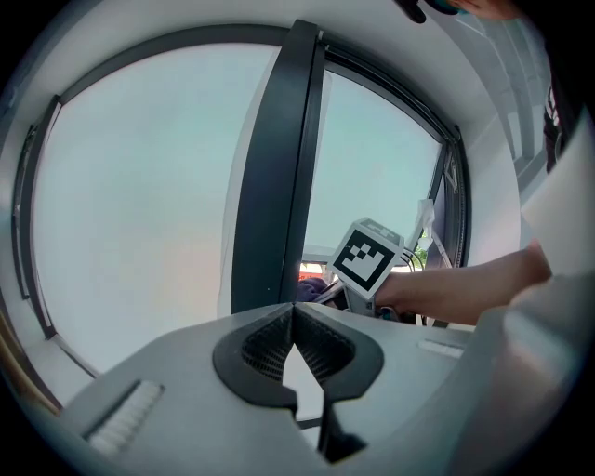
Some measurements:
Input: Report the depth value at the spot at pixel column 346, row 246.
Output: 0.157 m.
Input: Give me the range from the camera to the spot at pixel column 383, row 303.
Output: 0.152 m.
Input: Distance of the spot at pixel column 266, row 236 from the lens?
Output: 0.200 m.
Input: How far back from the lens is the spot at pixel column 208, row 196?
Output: 0.297 m.
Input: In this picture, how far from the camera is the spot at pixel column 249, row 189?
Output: 0.187 m.
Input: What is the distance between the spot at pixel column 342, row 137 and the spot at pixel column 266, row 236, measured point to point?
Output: 0.496 m.
